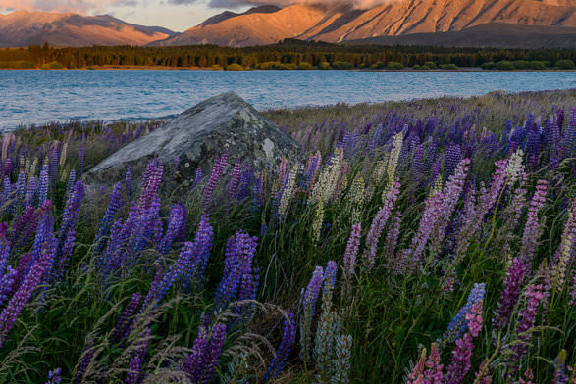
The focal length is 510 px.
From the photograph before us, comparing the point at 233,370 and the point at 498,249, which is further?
the point at 498,249

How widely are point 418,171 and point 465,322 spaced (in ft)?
11.6

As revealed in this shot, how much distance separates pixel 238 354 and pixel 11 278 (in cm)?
115

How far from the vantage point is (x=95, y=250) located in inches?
134

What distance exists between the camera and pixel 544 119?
8.51 m

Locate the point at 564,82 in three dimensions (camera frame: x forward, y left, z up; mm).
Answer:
(65702, -34355, 13807)

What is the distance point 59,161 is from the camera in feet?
23.3

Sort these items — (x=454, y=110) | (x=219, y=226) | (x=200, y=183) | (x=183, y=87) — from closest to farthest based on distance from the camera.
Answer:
(x=219, y=226)
(x=200, y=183)
(x=454, y=110)
(x=183, y=87)

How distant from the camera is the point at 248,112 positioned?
735 centimetres

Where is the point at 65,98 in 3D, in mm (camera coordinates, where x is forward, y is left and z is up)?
(52488, 24213, 10164)

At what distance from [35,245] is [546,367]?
2940mm

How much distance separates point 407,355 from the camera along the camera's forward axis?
2.88m

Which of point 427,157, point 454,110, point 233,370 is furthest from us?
point 454,110

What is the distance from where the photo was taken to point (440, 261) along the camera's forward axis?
10.9 ft

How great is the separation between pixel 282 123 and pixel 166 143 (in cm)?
1098

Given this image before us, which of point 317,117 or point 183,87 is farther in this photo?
point 183,87

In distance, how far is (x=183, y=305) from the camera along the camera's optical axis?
307 centimetres

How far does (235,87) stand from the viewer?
69733 mm

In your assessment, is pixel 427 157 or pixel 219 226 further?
pixel 427 157

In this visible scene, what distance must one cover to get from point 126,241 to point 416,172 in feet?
11.3

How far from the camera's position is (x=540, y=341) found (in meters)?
2.45

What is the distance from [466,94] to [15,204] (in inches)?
1821

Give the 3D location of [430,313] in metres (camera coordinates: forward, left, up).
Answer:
(3.07, -0.81, -0.70)
